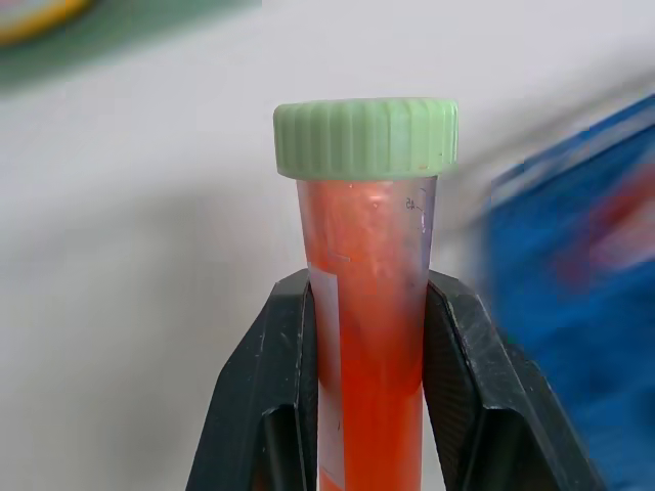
quick check: the point at [352, 469] or the point at [276, 411] closer to cam?
Answer:
point at [276, 411]
From this vantage point, how far off is the point at [443, 318] (cm)? Digits only.
Answer:
7.1
What depth would a depth sensor at the camera report for the point at [395, 123] (cm)? Digits only.
Answer:
6.5
If I drew a straight line from the point at [274, 307] to the point at [395, 123], how long would it be (cm)? Digits only.
Answer:
3.8
Does the point at [426, 202] lie beyond 14 cm of the camera?
Answer:
no
